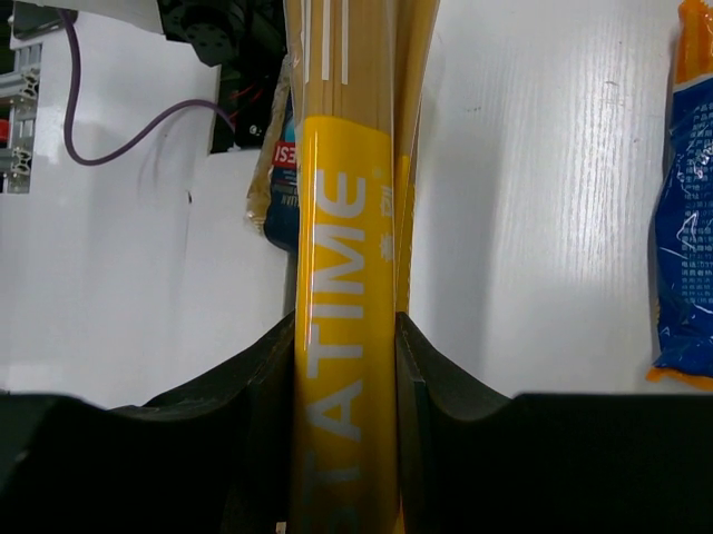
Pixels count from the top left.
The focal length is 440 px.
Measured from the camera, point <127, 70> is 23in away.
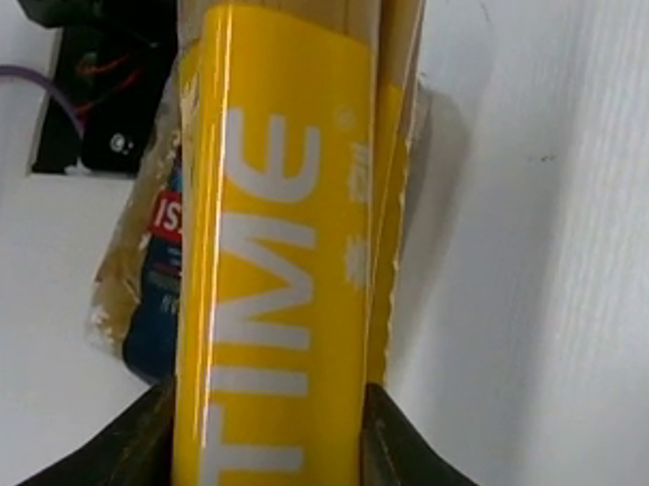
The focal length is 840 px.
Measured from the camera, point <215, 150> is 5in away.
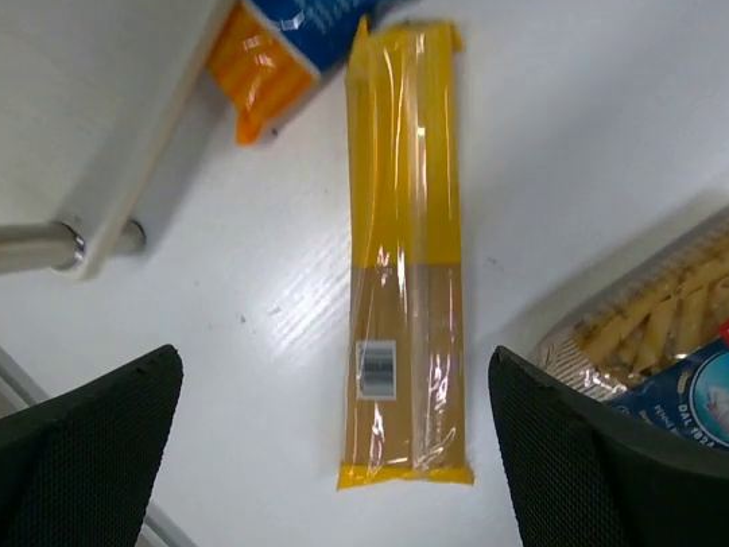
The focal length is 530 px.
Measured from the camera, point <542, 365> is 12in away.
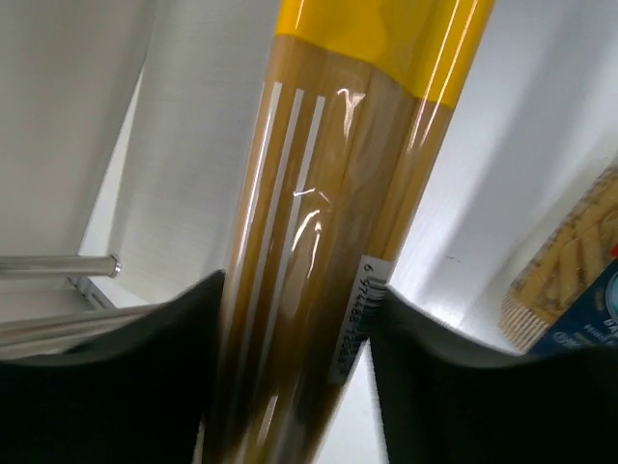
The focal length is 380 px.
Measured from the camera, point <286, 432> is 5in away.
